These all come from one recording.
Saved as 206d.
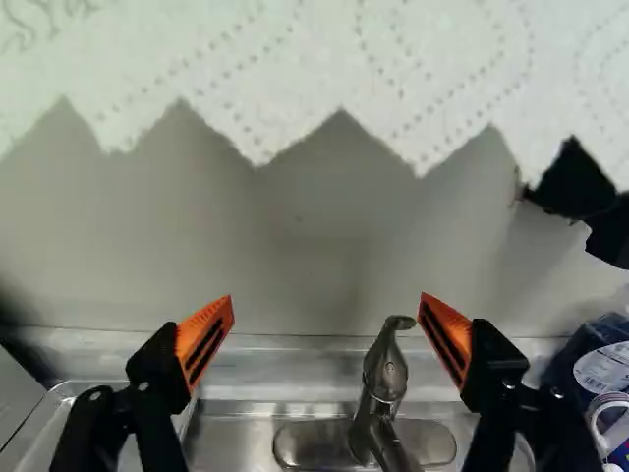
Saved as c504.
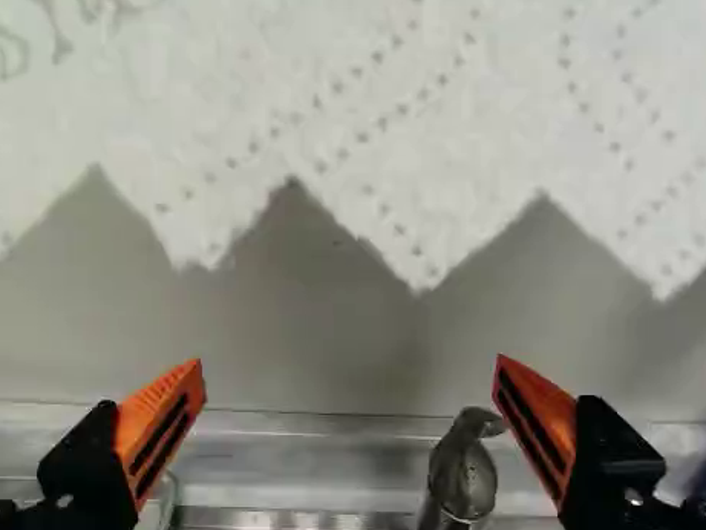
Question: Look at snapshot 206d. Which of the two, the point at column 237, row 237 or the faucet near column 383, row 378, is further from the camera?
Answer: The point at column 237, row 237.

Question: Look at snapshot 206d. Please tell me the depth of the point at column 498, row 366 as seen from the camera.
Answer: 0.108 meters.

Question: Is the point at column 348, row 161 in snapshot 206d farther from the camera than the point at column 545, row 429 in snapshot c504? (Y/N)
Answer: Y.

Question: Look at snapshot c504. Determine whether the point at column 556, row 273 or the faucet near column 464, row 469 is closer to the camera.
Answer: The faucet near column 464, row 469.

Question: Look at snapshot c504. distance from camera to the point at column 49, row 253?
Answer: 0.272 meters.

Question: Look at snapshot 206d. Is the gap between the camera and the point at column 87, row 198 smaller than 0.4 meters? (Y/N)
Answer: Y.

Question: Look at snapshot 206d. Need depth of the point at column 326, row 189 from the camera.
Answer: 0.251 meters.

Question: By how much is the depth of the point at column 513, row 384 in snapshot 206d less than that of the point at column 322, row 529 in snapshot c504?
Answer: 0.263 meters.

